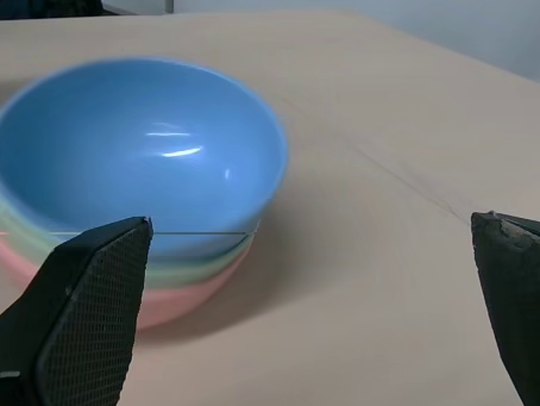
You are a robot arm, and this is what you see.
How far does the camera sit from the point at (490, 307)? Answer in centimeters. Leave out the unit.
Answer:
9.4
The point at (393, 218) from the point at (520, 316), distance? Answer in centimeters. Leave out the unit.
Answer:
26.2
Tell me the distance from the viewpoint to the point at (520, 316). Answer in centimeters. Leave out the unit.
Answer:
8.2
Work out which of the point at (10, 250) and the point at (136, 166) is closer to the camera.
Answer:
point at (10, 250)
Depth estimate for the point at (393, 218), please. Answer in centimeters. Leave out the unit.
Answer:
34.1
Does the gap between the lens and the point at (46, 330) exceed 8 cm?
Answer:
No
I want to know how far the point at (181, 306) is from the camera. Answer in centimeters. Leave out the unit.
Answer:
21.5
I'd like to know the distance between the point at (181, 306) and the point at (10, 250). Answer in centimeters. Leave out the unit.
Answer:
7.6
